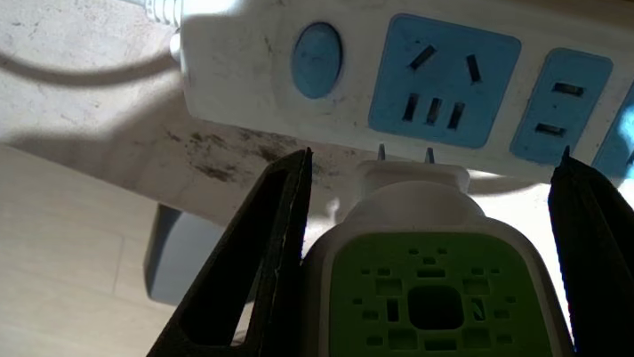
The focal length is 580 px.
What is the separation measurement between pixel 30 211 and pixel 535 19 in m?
1.36

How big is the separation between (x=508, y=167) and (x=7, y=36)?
0.524ft

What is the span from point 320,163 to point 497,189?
64mm

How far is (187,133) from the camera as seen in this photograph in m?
0.21

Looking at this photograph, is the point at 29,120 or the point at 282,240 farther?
the point at 29,120

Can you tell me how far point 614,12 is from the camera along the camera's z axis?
148 mm

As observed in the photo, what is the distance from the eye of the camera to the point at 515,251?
9.2cm

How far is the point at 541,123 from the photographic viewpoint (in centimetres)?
15.7

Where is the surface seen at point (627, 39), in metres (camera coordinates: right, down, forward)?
(0.079, -0.036, 0.141)

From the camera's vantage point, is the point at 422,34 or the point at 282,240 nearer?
the point at 282,240

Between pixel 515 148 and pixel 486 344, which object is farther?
pixel 515 148

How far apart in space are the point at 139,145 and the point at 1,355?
162.2 centimetres

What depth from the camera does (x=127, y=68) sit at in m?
0.20

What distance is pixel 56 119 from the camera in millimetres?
210

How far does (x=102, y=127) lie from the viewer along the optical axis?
210mm

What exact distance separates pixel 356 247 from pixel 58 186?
4.281 feet

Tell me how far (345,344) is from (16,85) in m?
0.17

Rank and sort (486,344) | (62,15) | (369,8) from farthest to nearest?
(62,15) > (369,8) > (486,344)

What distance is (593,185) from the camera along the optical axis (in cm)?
9.9

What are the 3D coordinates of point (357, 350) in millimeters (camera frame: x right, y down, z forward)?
(6, 24, 82)

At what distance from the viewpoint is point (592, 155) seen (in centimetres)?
16.0

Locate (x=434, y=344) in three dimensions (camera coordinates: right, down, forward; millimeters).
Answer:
(17, 24, 82)

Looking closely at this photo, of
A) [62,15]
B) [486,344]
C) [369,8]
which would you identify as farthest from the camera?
[62,15]
